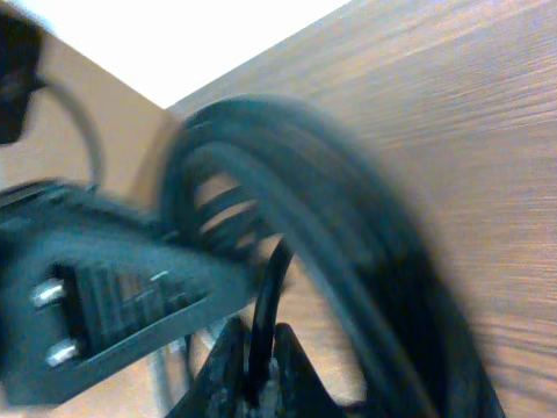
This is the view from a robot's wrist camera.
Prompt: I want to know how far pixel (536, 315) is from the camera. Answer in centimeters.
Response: 20.2 centimetres

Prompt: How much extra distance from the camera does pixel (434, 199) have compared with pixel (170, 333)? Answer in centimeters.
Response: 15.2 centimetres

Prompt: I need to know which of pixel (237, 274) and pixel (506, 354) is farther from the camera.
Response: pixel (506, 354)

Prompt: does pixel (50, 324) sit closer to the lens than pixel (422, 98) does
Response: yes

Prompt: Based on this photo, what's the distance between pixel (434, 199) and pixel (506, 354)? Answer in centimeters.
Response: 11.2 centimetres

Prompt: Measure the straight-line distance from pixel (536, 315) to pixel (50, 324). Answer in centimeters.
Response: 22.5 centimetres

